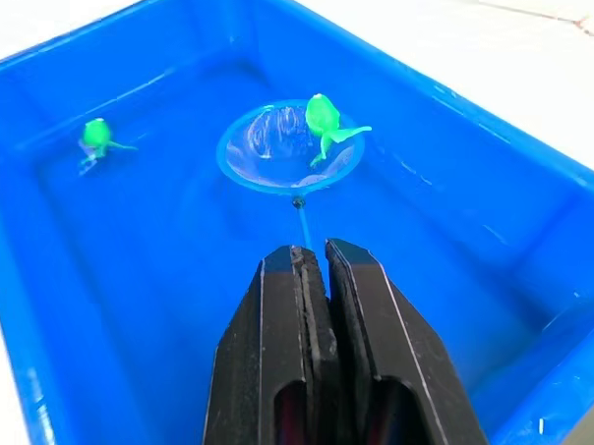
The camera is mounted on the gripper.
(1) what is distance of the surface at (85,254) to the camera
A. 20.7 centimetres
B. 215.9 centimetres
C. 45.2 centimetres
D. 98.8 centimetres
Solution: A.
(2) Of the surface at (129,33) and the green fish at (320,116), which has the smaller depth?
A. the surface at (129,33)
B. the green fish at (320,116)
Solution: B.
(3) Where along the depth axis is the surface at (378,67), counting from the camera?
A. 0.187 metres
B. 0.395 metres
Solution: A.
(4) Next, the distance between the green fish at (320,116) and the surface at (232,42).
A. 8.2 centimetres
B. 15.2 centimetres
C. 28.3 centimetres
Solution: B.
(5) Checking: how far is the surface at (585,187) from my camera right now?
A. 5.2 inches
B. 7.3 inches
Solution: A.
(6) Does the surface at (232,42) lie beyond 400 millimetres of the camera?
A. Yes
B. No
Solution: B.
